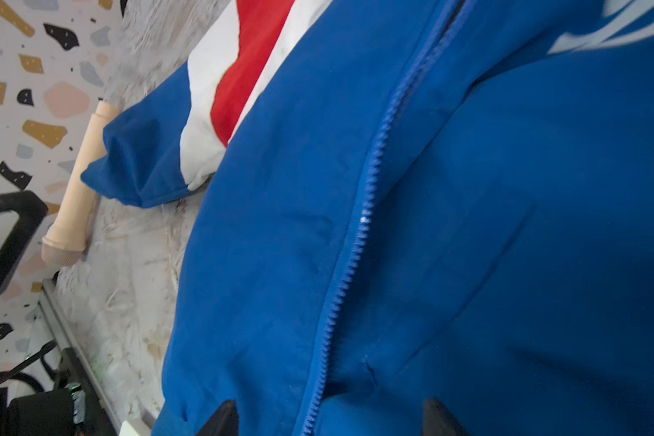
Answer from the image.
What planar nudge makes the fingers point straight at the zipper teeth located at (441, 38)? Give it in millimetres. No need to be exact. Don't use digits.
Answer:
Right forty-eight millimetres; up one hundred six millimetres
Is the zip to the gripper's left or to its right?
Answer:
Right
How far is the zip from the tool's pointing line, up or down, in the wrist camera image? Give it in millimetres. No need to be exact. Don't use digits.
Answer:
Up one hundred fourteen millimetres
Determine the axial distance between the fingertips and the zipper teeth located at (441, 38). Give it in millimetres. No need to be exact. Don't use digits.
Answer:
Eighty-one millimetres
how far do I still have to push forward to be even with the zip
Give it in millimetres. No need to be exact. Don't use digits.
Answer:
Eighty-four millimetres
